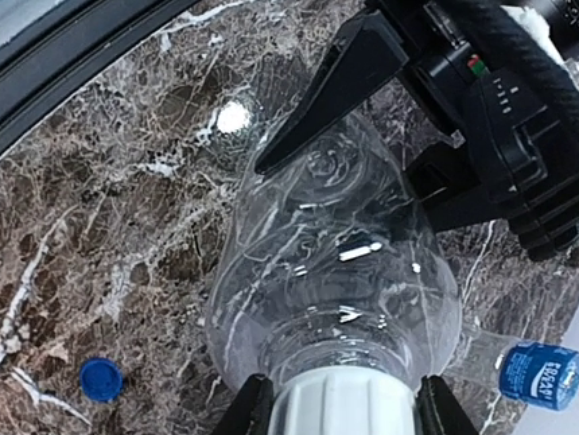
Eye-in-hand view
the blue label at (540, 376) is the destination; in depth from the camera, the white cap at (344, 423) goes farther
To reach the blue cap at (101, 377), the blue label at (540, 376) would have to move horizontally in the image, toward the left.
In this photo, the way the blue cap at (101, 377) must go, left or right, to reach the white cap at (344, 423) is right.
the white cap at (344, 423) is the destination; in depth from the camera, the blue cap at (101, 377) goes closer
